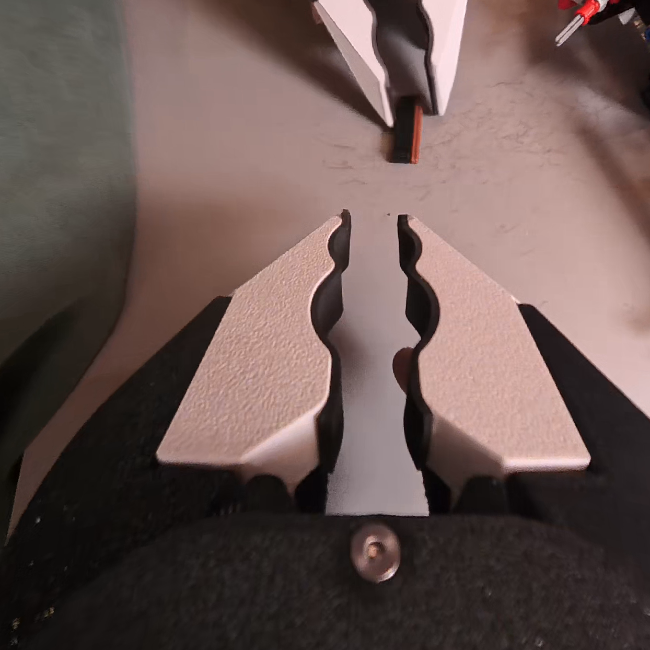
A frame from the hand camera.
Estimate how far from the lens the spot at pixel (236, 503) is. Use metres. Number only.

0.070

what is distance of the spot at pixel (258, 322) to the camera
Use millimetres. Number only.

92

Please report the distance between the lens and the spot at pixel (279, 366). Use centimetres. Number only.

8.3

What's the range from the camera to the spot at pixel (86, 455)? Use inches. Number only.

2.9

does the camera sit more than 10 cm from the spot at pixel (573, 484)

nope

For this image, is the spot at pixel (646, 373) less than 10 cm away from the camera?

nope

